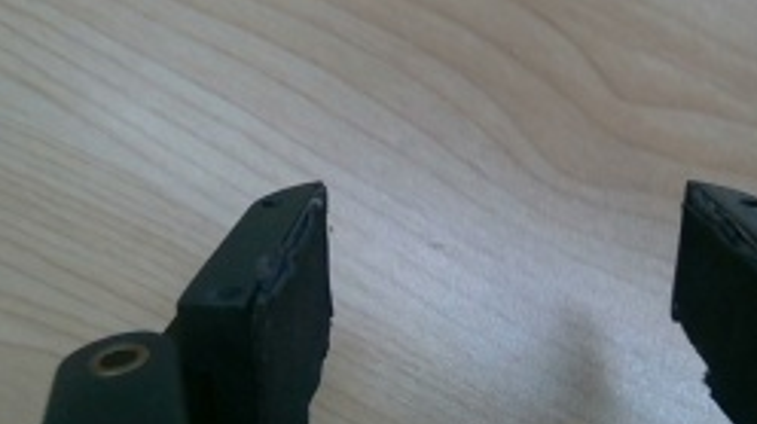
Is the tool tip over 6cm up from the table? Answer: No.
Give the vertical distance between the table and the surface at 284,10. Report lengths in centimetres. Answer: Approx. 0.0cm.
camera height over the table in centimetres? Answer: Approx. 13.4cm.
